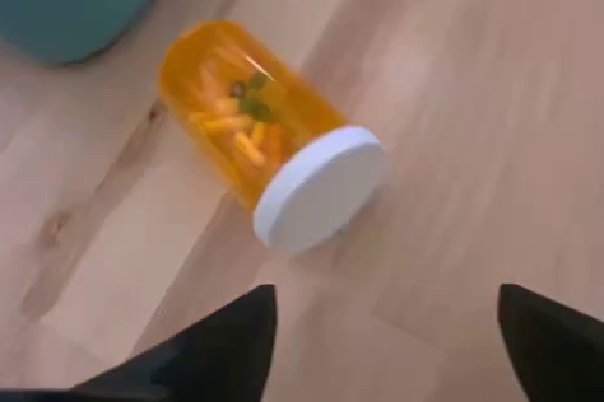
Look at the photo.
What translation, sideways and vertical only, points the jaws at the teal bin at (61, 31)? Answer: left: 11.7 centimeters, up: 7.4 centimeters
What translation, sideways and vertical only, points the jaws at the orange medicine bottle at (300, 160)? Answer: left: 2.4 centimeters, up: 3.7 centimeters
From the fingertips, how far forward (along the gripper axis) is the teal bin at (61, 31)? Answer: 6.9 centimeters
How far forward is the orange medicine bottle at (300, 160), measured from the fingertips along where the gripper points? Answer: 0.9 centimeters
